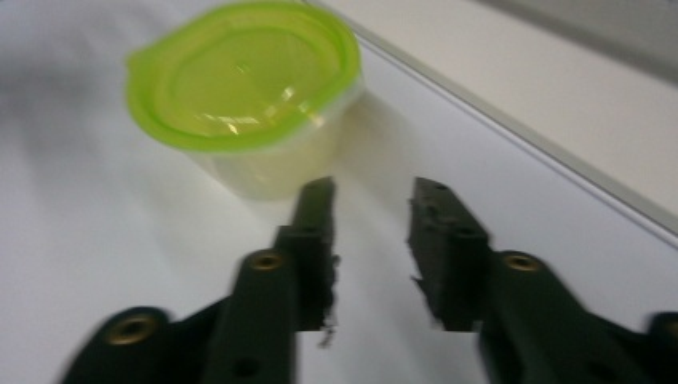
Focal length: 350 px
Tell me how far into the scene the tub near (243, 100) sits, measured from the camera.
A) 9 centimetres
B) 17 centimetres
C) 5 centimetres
B
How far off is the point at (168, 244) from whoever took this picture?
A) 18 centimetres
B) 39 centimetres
A
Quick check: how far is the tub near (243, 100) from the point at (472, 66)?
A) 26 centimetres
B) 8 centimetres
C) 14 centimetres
C
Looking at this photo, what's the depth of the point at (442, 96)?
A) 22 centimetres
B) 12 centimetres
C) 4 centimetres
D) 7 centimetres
A
